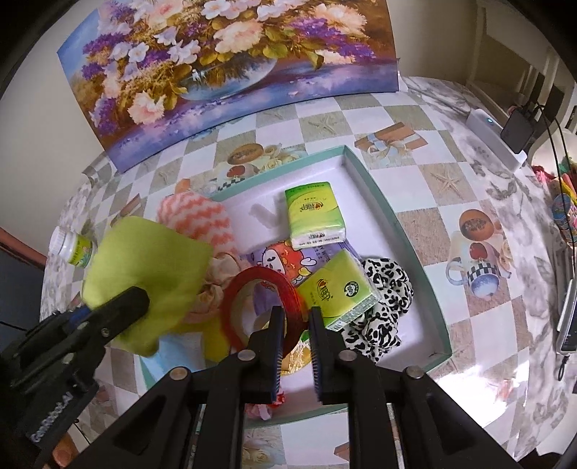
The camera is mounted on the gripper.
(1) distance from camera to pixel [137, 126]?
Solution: ~0.295 meters.
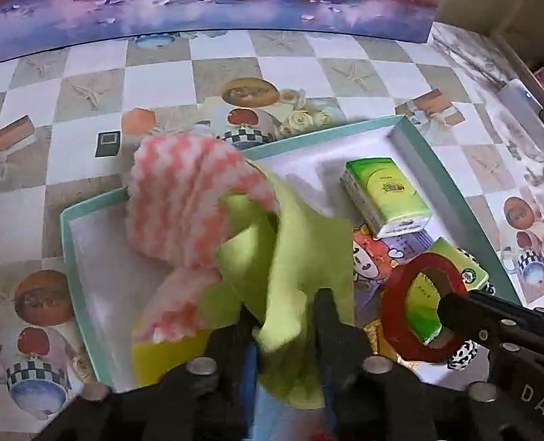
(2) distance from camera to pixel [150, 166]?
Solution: ~0.210 meters.
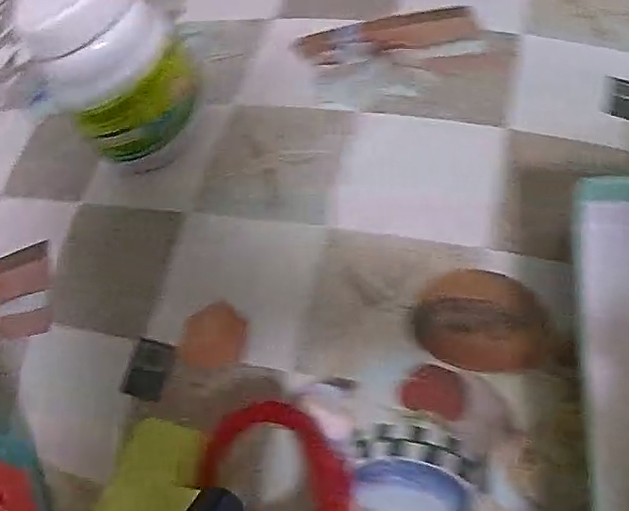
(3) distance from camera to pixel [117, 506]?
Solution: ~0.190 meters.
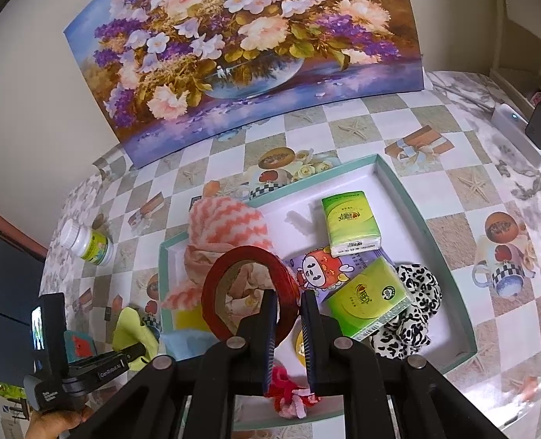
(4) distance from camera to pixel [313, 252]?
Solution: ~0.228 meters.
